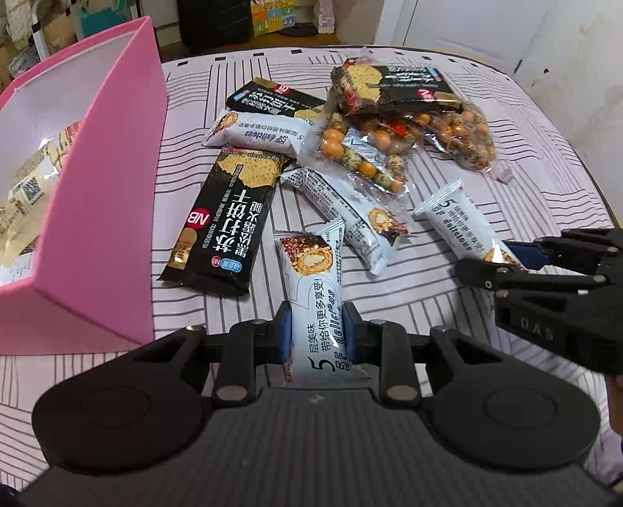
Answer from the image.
What's the camera depth reading for the point at <415, 35>?
Options: 1036 mm | 2343 mm | 1558 mm
1036 mm
What's the camera depth reading for the point at <440, 248>?
Options: 1414 mm | 399 mm | 751 mm | 212 mm
212 mm
What's the camera depth reading for the point at <279, 239>?
Options: 169 mm | 41 mm | 84 mm
169 mm
What's the camera depth reading for the point at <374, 116>?
Options: 239 mm | 154 mm
239 mm
What's the camera depth reading for the point at <425, 102>?
Options: 50 mm | 224 mm | 106 mm | 472 mm
224 mm
